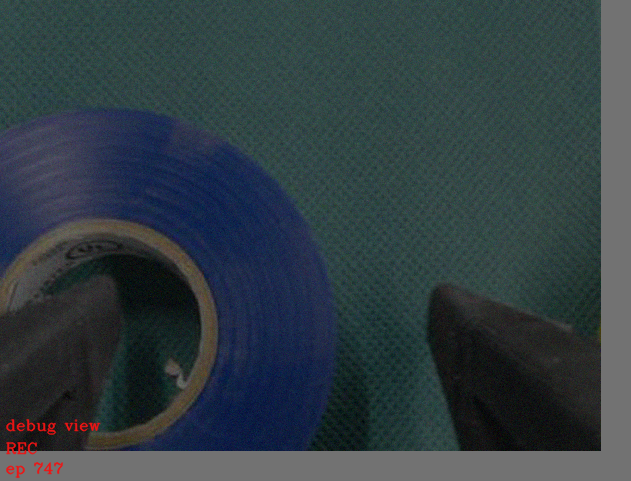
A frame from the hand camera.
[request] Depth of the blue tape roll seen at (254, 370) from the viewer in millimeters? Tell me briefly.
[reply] 151mm, roughly.
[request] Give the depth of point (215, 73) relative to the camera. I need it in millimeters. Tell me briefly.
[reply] Roughly 181mm.
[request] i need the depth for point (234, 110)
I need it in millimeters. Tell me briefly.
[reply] Close to 180mm.
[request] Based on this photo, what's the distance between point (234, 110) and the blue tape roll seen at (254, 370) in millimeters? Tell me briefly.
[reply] About 52mm apart.
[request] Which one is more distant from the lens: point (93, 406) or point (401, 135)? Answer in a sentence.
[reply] The farther one is point (401, 135).
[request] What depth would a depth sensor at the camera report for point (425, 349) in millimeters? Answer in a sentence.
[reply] Its depth is about 172mm.
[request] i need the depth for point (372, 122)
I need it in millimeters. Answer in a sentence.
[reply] I'd estimate 181mm.
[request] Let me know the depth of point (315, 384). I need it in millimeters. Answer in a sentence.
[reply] It's 151mm away.
